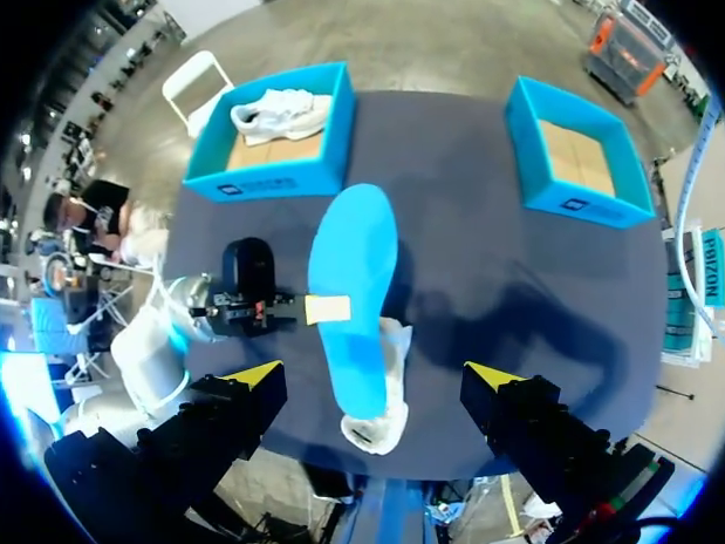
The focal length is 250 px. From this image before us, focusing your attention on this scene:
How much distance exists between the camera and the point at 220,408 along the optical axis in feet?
0.186

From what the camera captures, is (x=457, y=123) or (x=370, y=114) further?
(x=370, y=114)

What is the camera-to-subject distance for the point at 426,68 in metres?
1.387

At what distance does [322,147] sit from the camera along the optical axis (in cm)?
38.6

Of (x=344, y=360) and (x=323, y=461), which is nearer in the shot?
(x=344, y=360)

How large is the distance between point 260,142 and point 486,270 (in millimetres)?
642

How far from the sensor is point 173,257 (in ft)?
1.974

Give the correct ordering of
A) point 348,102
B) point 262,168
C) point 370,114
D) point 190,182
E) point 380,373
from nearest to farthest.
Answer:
1. point 380,373
2. point 262,168
3. point 190,182
4. point 348,102
5. point 370,114

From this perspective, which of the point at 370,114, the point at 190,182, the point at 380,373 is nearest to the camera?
the point at 380,373

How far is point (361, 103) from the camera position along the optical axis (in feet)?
1.789

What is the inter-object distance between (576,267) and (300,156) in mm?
716

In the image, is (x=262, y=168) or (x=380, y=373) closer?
(x=380, y=373)

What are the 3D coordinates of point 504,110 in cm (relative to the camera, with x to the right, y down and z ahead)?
(37.5, -44.0, 47.9)

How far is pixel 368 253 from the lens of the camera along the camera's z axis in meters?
0.232

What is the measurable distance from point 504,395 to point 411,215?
45.3 centimetres

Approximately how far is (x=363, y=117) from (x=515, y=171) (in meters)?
0.395

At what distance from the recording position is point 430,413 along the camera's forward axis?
43.6cm

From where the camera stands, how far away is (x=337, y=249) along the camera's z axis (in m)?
0.241

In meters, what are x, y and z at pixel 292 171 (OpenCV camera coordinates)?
(-0.132, -0.186, 0.419)

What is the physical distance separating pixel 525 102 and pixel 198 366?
3.436 feet

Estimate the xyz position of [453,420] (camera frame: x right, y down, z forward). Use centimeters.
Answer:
(18.8, 31.1, 42.4)

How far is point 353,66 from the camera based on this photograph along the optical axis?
1.476 metres

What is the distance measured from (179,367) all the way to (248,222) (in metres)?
0.389
